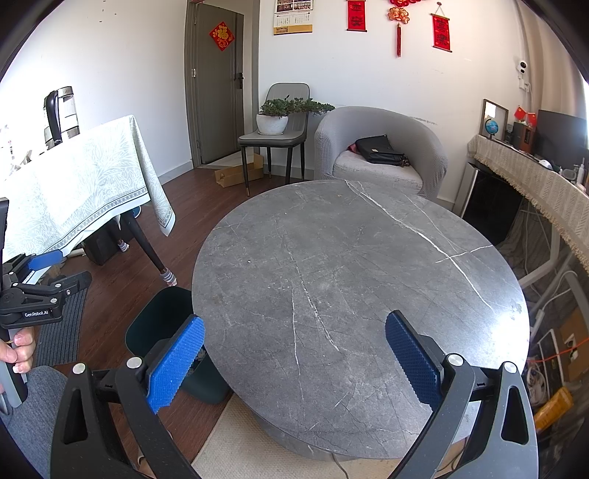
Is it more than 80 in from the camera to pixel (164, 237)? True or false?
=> False.
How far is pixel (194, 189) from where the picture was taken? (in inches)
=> 68.3 in.
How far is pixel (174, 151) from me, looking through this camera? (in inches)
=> 76.0 in.
